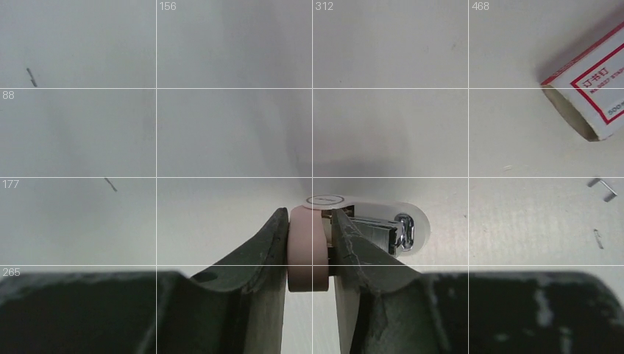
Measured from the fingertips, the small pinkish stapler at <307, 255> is 39 millimetres away.
